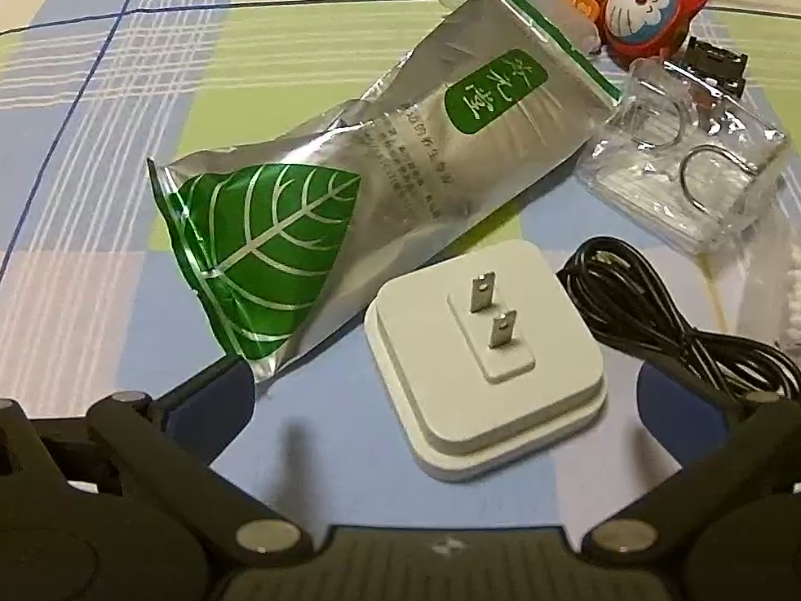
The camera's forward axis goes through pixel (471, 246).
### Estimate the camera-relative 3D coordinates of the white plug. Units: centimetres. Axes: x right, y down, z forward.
[1.1, 3.9, 16.0]

